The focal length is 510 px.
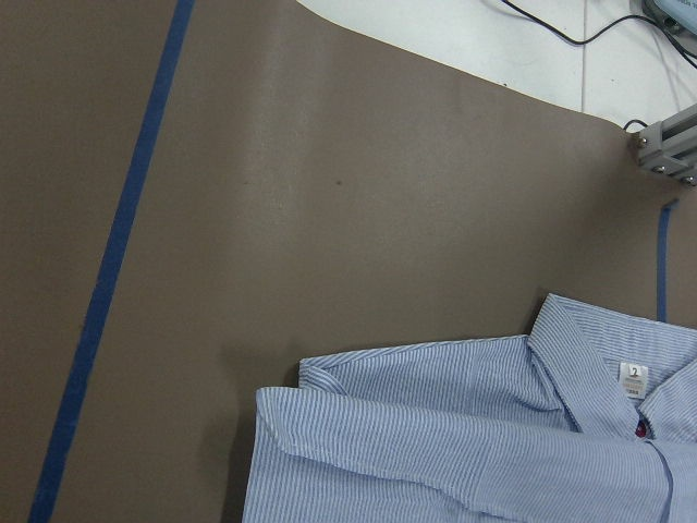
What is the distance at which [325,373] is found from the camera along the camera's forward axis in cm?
28.8

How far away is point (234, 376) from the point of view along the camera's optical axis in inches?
11.32

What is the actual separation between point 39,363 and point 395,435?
0.192 metres

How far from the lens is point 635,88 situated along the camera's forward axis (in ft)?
1.956

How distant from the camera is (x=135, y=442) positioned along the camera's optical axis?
0.265 m

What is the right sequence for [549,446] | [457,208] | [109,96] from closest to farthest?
[109,96] → [549,446] → [457,208]

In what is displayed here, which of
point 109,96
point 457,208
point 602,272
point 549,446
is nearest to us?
point 109,96

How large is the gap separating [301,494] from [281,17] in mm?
304

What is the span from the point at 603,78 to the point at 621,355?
1.180ft

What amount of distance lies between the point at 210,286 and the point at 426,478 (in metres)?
0.171

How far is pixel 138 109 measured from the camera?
0.990ft

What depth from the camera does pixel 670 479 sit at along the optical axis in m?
0.365

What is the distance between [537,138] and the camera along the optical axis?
396 mm

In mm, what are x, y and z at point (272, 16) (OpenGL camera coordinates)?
(-52, 168, -343)

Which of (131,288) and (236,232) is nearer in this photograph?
(131,288)

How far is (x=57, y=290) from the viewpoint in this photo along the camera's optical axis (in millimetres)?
268

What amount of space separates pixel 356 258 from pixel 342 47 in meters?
0.152

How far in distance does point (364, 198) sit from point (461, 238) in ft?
0.247

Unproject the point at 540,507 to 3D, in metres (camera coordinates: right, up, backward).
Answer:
(0.125, -0.159, -0.330)

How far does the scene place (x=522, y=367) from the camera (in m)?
0.350

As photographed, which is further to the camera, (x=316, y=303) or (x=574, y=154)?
(x=574, y=154)

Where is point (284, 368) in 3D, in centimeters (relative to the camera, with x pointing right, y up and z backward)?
(-3.8, -6.1, -29.8)

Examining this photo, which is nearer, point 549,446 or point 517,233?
point 549,446
